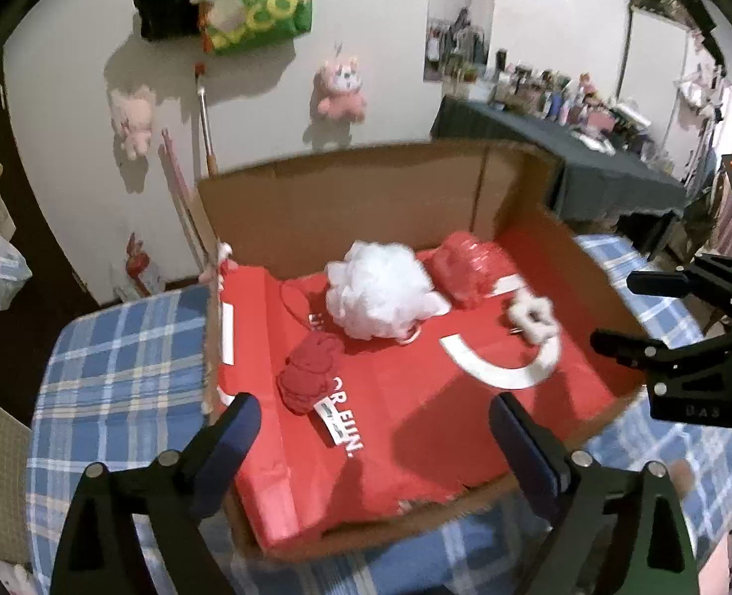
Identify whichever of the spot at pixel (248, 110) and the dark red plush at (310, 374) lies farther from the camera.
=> spot at pixel (248, 110)
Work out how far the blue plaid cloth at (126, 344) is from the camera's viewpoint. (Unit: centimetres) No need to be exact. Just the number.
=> 27
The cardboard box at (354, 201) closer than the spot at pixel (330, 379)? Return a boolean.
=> False
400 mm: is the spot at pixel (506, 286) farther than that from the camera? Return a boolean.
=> False
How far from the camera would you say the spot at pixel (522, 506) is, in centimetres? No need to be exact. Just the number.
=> 16
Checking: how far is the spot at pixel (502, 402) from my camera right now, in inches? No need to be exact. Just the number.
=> 4
